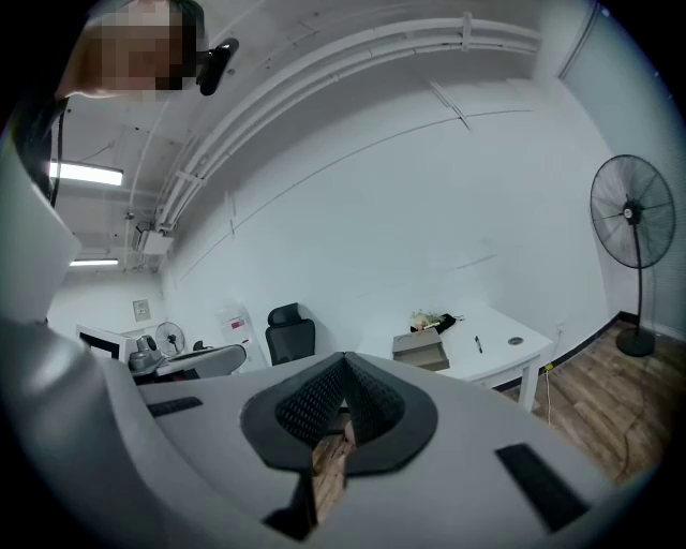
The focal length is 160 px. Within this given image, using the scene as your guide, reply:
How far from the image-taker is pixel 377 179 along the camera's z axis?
3.644 ft

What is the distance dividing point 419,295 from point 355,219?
723 millimetres

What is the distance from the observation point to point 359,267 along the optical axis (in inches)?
46.71

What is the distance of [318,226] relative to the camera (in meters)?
1.299

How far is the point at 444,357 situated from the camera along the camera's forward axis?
0.574 meters

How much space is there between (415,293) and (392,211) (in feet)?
1.949

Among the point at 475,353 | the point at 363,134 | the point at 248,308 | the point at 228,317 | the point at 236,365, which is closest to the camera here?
the point at 236,365

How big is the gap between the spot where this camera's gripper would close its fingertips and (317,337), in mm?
1354

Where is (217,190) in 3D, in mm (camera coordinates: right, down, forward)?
(-1985, -1270, 1919)

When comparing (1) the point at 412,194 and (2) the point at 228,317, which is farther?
(2) the point at 228,317

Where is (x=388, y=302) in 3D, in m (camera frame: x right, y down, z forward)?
(0.299, 0.213, 1.118)

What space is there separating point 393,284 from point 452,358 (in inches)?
24.54

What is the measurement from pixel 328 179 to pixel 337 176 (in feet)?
0.263

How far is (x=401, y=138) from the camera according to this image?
1.025 meters

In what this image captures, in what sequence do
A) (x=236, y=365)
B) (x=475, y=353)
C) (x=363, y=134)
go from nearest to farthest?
(x=236, y=365), (x=475, y=353), (x=363, y=134)

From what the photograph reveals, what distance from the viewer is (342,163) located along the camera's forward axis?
3.955ft

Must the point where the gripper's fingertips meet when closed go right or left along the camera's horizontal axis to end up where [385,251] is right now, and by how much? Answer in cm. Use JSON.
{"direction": "right", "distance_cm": 28.1}

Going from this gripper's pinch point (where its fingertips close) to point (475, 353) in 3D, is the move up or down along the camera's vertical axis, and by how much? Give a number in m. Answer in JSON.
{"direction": "down", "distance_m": 0.277}

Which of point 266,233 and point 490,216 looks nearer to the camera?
point 490,216

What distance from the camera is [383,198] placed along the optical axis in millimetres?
1105

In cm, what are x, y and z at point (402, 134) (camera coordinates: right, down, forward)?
(44.7, -111.0, 101.8)

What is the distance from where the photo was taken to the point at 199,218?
2144mm

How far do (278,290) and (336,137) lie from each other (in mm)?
1534

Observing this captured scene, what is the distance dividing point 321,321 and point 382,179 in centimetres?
123.0

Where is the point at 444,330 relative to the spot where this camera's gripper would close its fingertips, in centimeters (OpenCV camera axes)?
(57.6, 28.4, 72.1)

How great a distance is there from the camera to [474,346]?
0.560 metres

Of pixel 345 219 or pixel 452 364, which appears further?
pixel 345 219
